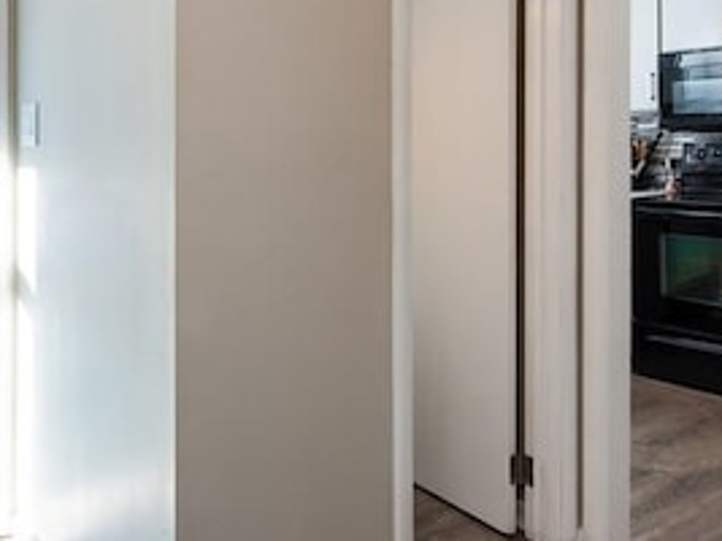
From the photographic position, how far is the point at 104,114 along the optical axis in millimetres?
1580

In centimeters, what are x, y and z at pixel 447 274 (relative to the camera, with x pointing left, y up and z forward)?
(-26, 0, 257)

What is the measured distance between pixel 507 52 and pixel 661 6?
8.54ft

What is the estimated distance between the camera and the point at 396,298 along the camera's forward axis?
180cm

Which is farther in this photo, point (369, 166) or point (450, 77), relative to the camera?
point (450, 77)

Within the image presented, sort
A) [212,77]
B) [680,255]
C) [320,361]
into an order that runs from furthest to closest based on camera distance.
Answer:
[680,255], [320,361], [212,77]

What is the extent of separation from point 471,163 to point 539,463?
36.0 inches

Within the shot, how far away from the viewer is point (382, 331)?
1796 millimetres

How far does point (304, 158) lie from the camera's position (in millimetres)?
1577

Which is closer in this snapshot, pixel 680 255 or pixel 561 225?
pixel 561 225

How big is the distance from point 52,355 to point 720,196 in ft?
11.8

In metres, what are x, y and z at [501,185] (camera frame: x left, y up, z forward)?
(-0.41, 0.27, 2.35)

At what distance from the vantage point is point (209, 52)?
4.51ft

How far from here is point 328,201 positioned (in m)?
1.64

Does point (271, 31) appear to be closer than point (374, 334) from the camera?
Yes

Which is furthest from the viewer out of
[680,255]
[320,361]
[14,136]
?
[680,255]

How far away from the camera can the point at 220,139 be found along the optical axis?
1423 millimetres

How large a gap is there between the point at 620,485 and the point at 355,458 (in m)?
1.01

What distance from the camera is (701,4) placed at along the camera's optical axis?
4.23 m

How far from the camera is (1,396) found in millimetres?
2221

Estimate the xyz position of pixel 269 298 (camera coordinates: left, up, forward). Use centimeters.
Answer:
(20, -5, 156)

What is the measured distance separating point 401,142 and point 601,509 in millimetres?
1296

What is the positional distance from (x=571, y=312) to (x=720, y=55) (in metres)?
2.61
